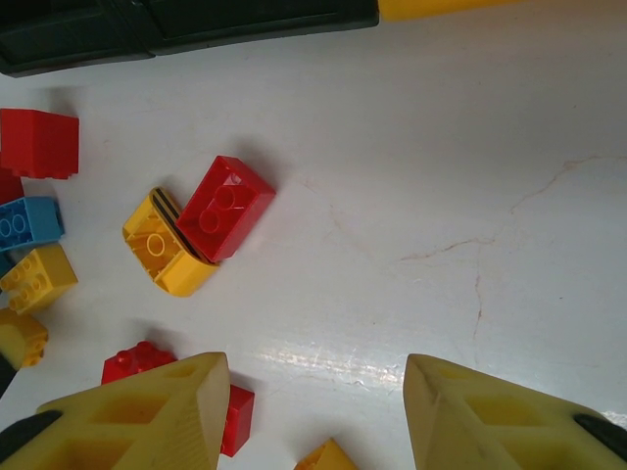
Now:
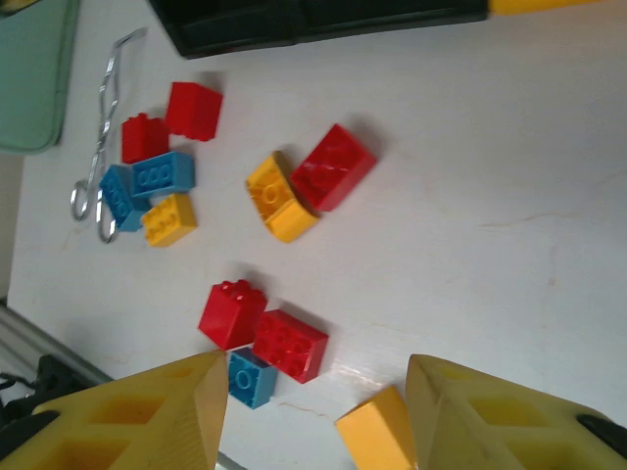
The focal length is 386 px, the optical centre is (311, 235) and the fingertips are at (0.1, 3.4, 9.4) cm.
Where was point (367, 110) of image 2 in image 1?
[255, 131]
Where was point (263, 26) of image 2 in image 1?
[105, 37]
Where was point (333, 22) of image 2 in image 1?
[193, 30]
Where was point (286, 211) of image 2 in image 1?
[178, 263]
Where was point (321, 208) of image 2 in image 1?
[219, 255]
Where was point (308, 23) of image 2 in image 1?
[161, 33]
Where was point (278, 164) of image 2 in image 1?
[159, 208]
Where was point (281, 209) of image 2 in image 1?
[172, 262]
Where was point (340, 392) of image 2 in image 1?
[277, 453]
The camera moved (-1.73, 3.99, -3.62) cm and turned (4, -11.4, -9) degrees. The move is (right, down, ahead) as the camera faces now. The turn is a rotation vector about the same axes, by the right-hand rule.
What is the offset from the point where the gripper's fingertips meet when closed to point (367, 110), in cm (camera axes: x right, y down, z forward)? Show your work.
Match in image 1: (255, 131)
Lens distortion: small
Without the rotation = (255, 131) rotated by (-4, 11.4, 9) degrees = (347, 159)
Disparity in y = 159 − 110 = 49 px
Pixels from centre = 159 − 235 = -76 px
Depth = (focal length × move down − pixels from centre × move ahead) ÷ disparity = (386 × 3.99 − (-76) × (-3.62)) ÷ 49 = (1540.14 − 275.12) ÷ 49 = 1265.02 ÷ 49 = 25.8 cm
Right of the camera = (x − centre x) × depth ÷ focal length = (367 − 311) × 25.8 ÷ 386 = 3.7 cm
Down from the camera = (y − centre y) × depth ÷ focal length = (110 − 235) × 25.8 ÷ 386 = -8.4 cm
Offset = (right, down, depth) − fingertips = (3.7, -8.4, 25.8) − (0.1, 3.4, 9.4) = (3.6, -11.8, 16.4) cm
Between the fingers? no
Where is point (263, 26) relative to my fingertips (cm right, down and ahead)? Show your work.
Match in image 1: (105, 37)
Lens distortion: small
Without the rotation = (105, 37) rotated by (-4, 11.4, 9) degrees = (227, 62)
Disparity in x = 227 − 263 = -36 px
Pixels from centre = 227 − 311 = -84 px
Depth = (focal length × move right − pixels from centre × move ahead) ÷ disparity = (386 × (-1.73) − (-84) × (-3.62)) ÷ (-36) = (-667.78 − 304.08) ÷ (-36) = -971.86 ÷ (-36) = 27.0 cm
Right of the camera = (x − centre x) × depth ÷ focal length = (263 − 311) × 27.0 ÷ 386 = -3.4 cm
Down from the camera = (y − centre y) × depth ÷ focal length = (26 − 235) × 27.0 ÷ 386 = -14.6 cm
Offset = (right, down, depth) − fingertips = (-3.4, -14.6, 27.0) − (0.1, 3.4, 9.4) = (-3.5, -18.0, 17.6) cm
Between the fingers? no
